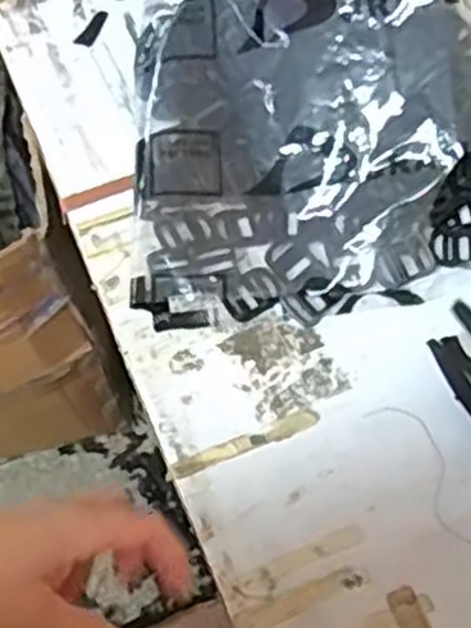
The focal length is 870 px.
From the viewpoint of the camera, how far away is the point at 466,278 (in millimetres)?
518

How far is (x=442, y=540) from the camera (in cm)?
45.8

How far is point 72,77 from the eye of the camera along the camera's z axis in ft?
1.987

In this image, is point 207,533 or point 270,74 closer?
point 207,533

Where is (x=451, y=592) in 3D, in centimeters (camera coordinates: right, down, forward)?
(11.3, 14.6, 44.9)

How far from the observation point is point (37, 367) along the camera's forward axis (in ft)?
3.185

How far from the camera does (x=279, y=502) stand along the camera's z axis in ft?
1.544

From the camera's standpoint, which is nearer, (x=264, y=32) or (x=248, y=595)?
(x=248, y=595)

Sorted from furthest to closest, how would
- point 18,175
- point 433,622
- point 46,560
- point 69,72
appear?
point 18,175 > point 69,72 > point 433,622 > point 46,560

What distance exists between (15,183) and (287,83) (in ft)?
1.799

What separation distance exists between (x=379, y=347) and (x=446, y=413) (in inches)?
2.13

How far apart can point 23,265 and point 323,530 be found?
461 mm

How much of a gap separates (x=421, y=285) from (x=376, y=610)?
0.618 feet

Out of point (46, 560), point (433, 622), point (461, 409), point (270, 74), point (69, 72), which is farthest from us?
point (69, 72)

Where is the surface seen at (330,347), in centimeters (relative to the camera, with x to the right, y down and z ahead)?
(5.6, 2.0, 50.9)

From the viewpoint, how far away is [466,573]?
45.2 centimetres

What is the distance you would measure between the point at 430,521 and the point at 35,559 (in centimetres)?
20.5

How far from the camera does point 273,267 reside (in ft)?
1.729

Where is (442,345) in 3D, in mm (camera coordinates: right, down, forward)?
(117, 18, 487)

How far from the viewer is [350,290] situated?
20.38 inches

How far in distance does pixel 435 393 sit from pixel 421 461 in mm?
42

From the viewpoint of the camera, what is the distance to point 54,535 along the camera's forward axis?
0.402 meters
